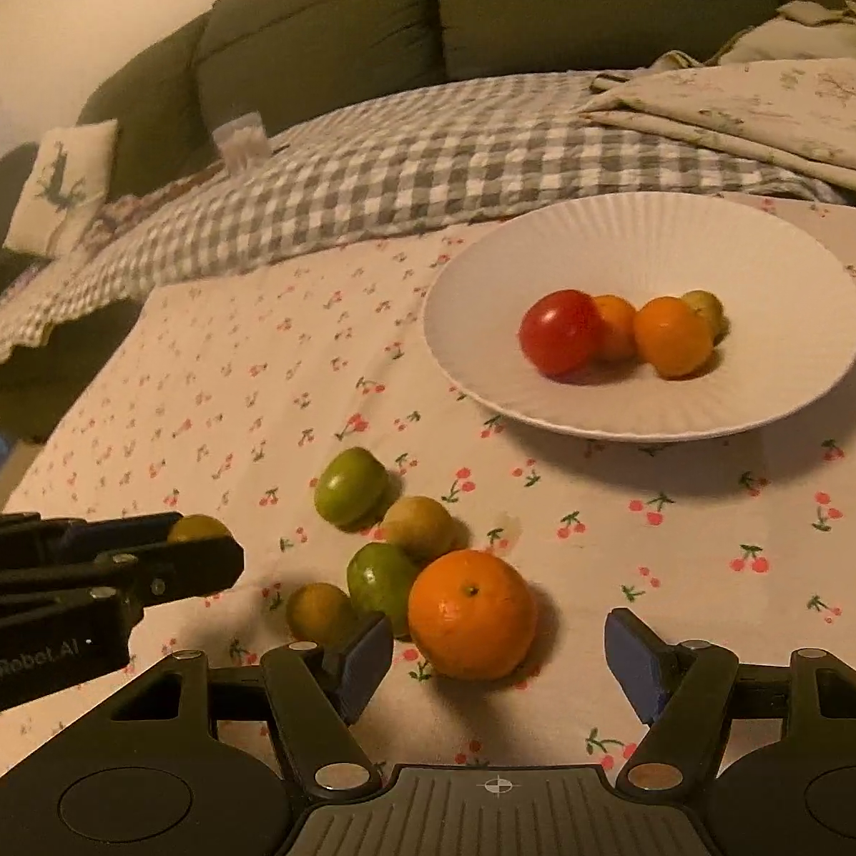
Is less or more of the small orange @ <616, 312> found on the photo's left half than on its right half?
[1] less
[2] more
1

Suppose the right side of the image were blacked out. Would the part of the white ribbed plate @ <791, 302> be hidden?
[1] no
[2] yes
2

